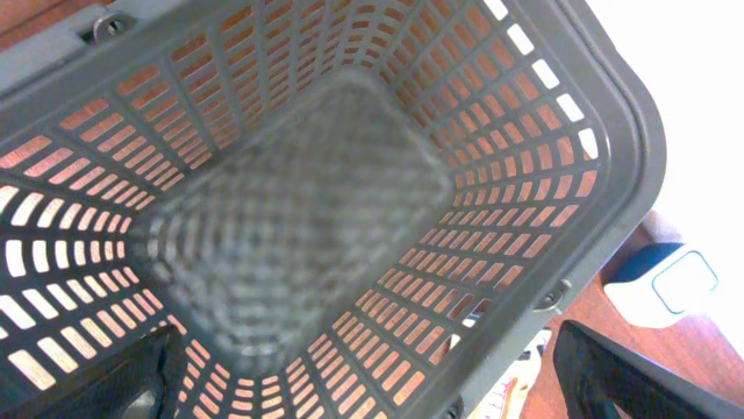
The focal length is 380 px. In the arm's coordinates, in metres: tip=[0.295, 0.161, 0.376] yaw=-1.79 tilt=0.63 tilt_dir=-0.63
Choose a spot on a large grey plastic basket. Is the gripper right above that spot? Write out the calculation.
Large grey plastic basket: pixel (198, 86)
Going straight down, the gripper lands at: (285, 272)
Error right in the picture ≈ -0.079 m
Error up in the picture ≈ 0.146 m
Picture right, in the arm's axes = (cos(yaw), sin(yaw)) = (cos(-1.79), sin(-1.79)) = (-0.217, -0.976)
Picture up, in the arm's axes = (-sin(yaw), cos(yaw)) = (0.976, -0.217)
Move = error right × picture right + error up × picture up = -0.079 × (-0.217, -0.976) + 0.146 × (0.976, -0.217) = (0.160, 0.045) m
Target = tip + move = (0.295, 0.161) + (0.160, 0.045) = (0.455, 0.206) m
Length of the move = √(0.160² + 0.045²) = 0.166 m
Lined up (within 0.02 m)? 0.166 ≥ 0.02, so no
